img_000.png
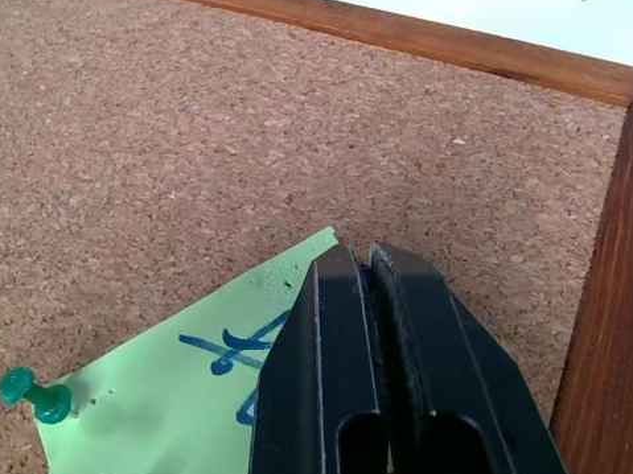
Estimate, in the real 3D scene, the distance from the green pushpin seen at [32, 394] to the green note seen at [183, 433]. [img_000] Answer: 0.029 metres.
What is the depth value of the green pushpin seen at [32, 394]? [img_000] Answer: 0.094 metres.
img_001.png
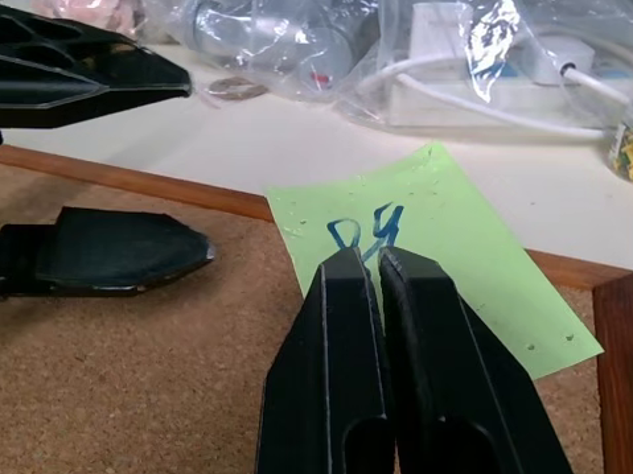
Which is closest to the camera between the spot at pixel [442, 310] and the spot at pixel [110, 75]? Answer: The spot at pixel [442, 310].
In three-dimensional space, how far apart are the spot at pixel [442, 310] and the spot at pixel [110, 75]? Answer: 0.089 metres.
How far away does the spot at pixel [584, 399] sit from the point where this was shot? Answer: 0.173 metres.
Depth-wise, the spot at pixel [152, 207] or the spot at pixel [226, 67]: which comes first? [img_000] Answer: The spot at pixel [152, 207].
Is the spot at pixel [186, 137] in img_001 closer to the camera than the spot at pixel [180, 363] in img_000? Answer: No.
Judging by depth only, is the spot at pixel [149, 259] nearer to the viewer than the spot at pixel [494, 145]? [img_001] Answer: Yes.
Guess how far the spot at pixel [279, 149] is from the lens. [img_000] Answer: 0.148 metres.
